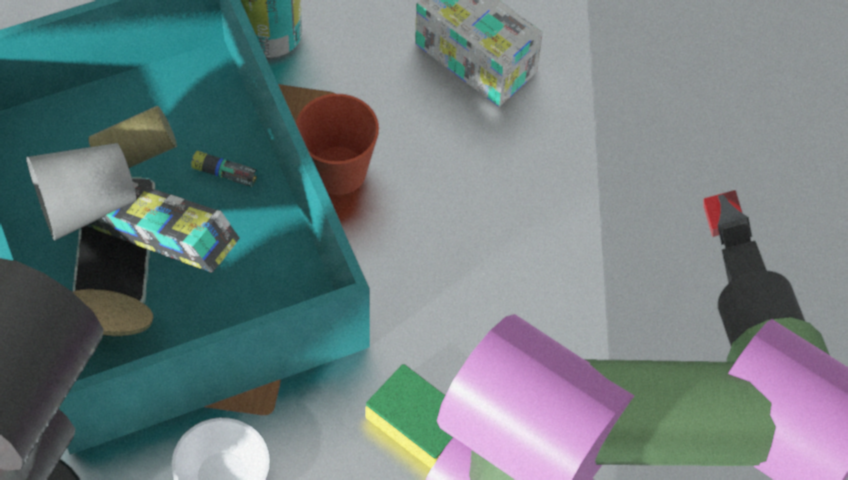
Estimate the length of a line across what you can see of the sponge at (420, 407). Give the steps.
Real size ≈ 6.0 cm
Edge pixels: (396, 439), (436, 388)
Apparent size = sqrt((436 - 396)^2 + (439 - 388)^2) = 65 px
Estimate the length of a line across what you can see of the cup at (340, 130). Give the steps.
Real size ≈ 9.3 cm
Edge pixels: (325, 95), (363, 181)
Apparent size = sqrt((363 - 325)^2 + (181 - 95)^2) = 94 px
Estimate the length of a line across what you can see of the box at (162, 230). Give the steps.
Real size ≈ 5.4 cm
Edge pixels: (156, 250), (175, 196)
Apparent size = sqrt((175 - 156)^2 + (250 - 196)^2) = 57 px
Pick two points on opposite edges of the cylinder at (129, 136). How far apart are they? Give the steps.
Real size ≈ 4.3 cm
Edge pixels: (123, 121), (141, 162)
Apparent size = sqrt((141 - 123)^2 + (162 - 121)^2) = 45 px
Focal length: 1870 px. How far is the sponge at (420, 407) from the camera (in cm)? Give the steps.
Distance from the camera = focal length * real size / apparent size = 1870 * 6.0 / 65 = 172.6 cm
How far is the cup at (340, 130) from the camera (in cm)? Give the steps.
Distance from the camera = focal length * real size / apparent size = 1870 * 9.3 / 94 = 185.0 cm
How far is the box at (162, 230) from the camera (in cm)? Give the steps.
Distance from the camera = focal length * real size / apparent size = 1870 * 5.4 / 57 = 177.2 cm
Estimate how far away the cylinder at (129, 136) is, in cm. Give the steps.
Distance from the camera = focal length * real size / apparent size = 1870 * 4.3 / 45 = 178.7 cm
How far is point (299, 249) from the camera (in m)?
1.84
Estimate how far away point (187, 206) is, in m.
1.73
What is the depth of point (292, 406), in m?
1.76
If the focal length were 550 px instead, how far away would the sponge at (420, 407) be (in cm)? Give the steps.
Distance from the camera = focal length * real size / apparent size = 550 * 6.0 / 65 = 50.8 cm
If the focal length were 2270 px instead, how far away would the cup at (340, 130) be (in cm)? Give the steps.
Distance from the camera = focal length * real size / apparent size = 2270 * 9.3 / 94 = 224.6 cm
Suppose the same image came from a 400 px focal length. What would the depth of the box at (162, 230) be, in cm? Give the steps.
Distance from the camera = focal length * real size / apparent size = 400 * 5.4 / 57 = 37.9 cm
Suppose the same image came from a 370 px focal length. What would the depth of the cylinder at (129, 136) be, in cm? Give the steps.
Distance from the camera = focal length * real size / apparent size = 370 * 4.3 / 45 = 35.4 cm
